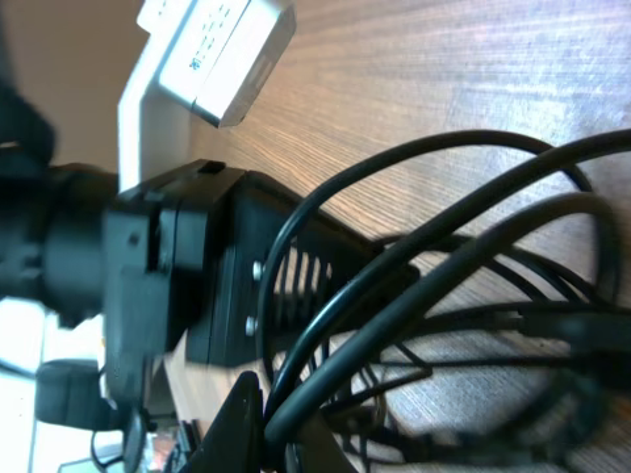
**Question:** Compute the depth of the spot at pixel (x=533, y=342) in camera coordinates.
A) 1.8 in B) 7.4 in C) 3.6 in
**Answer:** B)

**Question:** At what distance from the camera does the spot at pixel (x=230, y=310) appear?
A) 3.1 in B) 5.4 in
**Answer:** B)

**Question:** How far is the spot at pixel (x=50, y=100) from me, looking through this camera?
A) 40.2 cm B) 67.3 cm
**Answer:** B)

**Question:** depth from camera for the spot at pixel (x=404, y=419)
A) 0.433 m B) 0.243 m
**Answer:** B)

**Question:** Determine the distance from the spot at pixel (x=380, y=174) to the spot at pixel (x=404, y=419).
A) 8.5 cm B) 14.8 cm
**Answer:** B)

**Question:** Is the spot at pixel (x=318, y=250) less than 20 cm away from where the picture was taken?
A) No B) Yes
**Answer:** B)

